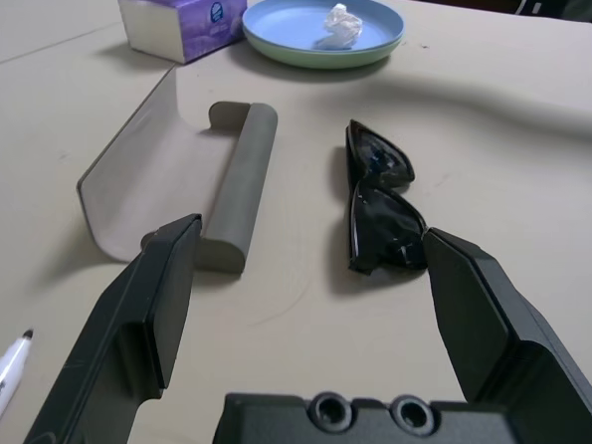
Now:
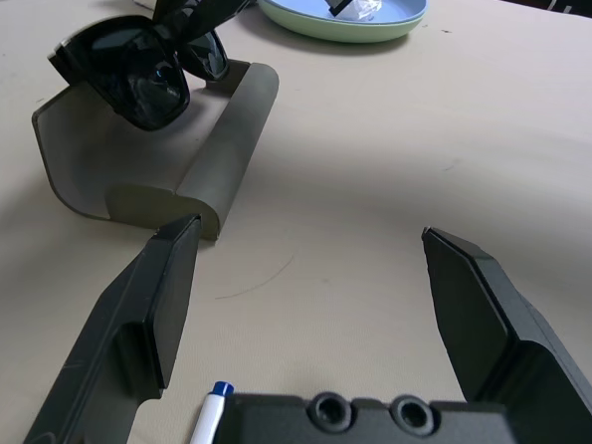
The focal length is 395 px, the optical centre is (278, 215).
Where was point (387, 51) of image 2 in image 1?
[371, 73]
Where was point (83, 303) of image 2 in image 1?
hidden
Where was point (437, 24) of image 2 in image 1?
[415, 40]
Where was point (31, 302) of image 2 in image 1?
hidden
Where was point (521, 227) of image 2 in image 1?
[509, 233]
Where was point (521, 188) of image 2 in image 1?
[506, 196]
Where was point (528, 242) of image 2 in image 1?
[516, 246]
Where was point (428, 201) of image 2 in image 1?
[424, 217]
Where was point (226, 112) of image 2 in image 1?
[236, 154]
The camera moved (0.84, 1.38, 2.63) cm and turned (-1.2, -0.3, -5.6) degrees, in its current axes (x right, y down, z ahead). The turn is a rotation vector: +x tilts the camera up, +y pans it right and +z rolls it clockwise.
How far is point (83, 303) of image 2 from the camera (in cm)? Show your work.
In image 1: hidden, so can't triangulate
Depth: about 16.9 cm
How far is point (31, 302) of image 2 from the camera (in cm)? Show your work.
In image 1: hidden, so can't triangulate
Depth: about 16.8 cm
